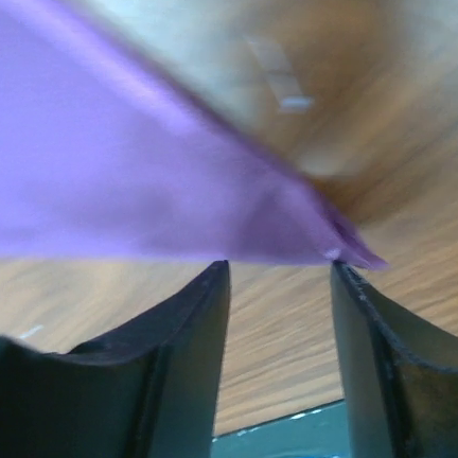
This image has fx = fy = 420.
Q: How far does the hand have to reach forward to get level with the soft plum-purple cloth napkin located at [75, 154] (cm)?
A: 2.7
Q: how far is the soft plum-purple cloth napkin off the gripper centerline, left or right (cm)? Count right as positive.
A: -7.0
